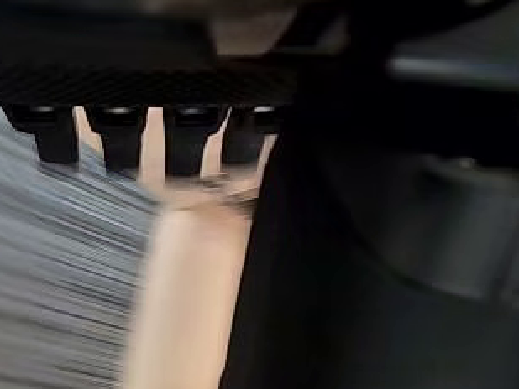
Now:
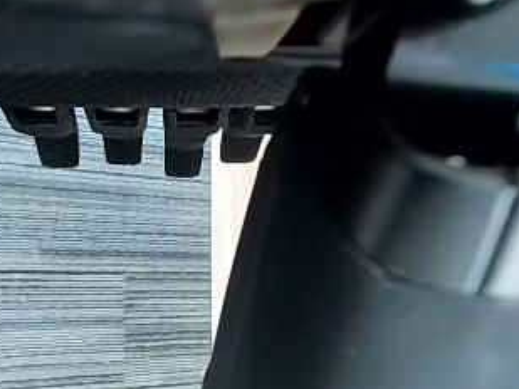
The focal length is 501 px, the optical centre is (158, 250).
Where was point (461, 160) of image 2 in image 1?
on the gripper
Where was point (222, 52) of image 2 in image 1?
on the gripper
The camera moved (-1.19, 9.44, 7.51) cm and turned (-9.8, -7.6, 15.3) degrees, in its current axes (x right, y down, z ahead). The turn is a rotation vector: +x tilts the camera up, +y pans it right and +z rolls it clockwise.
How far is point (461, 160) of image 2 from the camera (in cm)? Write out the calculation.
Match in image 1: it moves with the camera, so can't triangulate
Estimated depth ≈ 4.1 cm
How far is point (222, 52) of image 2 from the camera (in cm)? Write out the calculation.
Match in image 1: it moves with the camera, so can't triangulate
Estimated depth ≈ 5.5 cm
